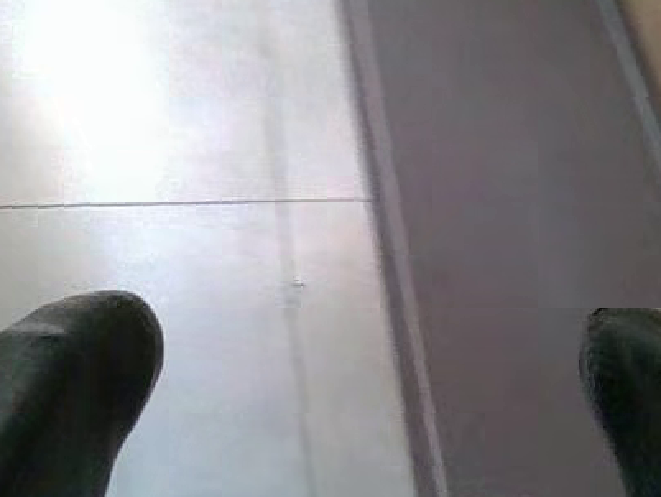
[request] Give the depth of the point at [142, 79] relative to the camera. I need it in centimetres. A rough figure will do. Just the number.
[reply] 90
[request] Which one is more distant from the lens: the point at [402, 376] or the point at [352, 158]?
[reply] point at [352, 158]
[request] does the camera sit more than 200 centimeters from the point at [267, 201]
[reply] No.
[request] camera to the point at [375, 112] distance pls
I need it in centimetres. A rough figure will do. Just the number.
[reply] 93
[request] The point at [291, 38] — depth in centimetres? A rough figure will do. Just the number.
[reply] 96
[request] Less than 140 centimeters from the camera: is that where the point at [112, 259] is?
[reply] Yes.
